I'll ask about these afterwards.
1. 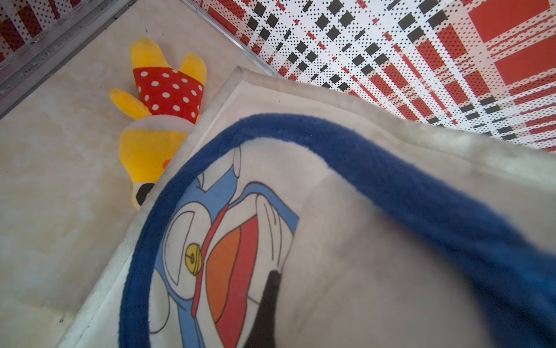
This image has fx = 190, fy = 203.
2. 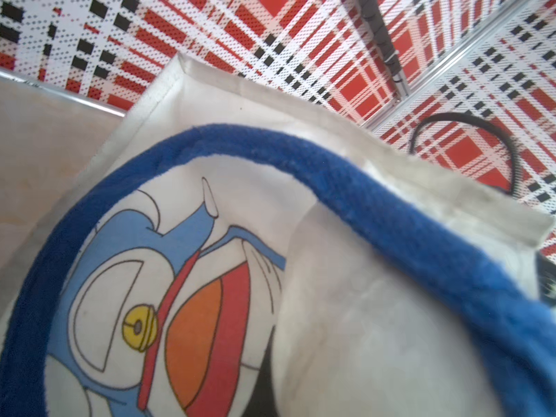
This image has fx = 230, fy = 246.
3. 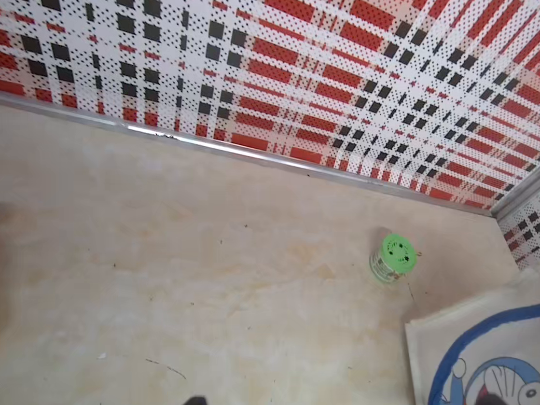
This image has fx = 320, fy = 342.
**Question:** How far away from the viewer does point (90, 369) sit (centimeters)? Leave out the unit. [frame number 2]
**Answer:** 12.9

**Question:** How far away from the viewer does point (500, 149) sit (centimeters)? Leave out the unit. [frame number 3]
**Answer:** 65.8

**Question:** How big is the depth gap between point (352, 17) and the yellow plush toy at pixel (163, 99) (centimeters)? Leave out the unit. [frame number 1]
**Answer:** 11.1

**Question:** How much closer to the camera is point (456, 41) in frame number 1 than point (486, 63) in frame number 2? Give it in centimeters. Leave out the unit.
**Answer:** 33.0

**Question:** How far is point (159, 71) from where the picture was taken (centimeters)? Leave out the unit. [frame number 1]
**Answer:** 26.5

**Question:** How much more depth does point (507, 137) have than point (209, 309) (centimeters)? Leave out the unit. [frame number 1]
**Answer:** 36.9

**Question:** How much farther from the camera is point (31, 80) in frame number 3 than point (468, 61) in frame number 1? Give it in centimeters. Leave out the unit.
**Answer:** 20.5

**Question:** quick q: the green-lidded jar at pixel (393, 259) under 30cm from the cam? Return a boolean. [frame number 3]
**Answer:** false

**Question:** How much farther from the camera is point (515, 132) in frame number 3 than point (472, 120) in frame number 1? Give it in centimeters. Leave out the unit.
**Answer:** 14.2

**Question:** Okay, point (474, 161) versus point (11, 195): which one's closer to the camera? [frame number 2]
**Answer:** point (11, 195)

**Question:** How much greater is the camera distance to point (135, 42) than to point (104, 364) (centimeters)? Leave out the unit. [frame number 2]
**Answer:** 29.5

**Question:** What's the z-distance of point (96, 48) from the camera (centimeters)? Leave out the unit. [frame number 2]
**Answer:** 41.0

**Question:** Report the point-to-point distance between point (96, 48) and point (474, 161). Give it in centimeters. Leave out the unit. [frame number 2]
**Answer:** 95.7

